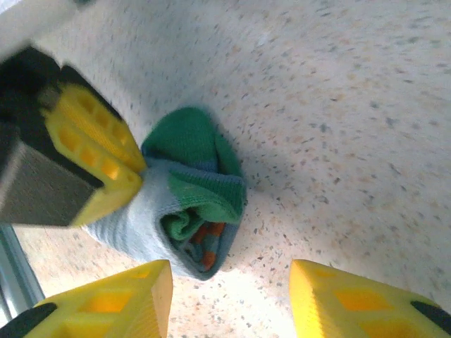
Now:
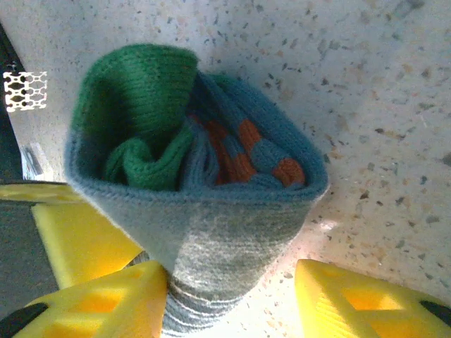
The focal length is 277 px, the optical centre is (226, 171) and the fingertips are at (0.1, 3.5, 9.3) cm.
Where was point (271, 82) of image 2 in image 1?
[256, 178]
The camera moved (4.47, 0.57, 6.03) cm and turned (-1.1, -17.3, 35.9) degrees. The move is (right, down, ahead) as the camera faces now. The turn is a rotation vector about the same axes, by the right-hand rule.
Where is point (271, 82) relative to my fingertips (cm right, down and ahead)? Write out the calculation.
Match in image 1: (256, 178)
Lens distortion: small
With the camera's turn undone = (256, 178) rotated by (1.1, 17.3, -35.9) degrees = (337, 126)
Disparity in x = 337 - 271 = 66 px
Pixels from centre = 337 - 226 = 111 px
Depth = (focal length × move right - pixels from centre × move ahead) / disparity = (277 × 4.47 - 111 × 6.03) / 66 = (1238.19 - 669.33) / 66 = 568.86 / 66 = 8.6 cm
Right of the camera = (x - centre x) × depth / focal length = (271 - 226) × 8.6 / 277 = 1.4 cm
Down from the camera = (y - centre y) × depth / focal length = (82 - 171) × 8.6 / 277 = -2.8 cm
From the fingertips = (right, down, depth) - fingertips = (1.4, -2.8, 8.6) - (0.1, 3.5, 9.3) = (1.3, -6.3, -0.7) cm
Between the fingers? no
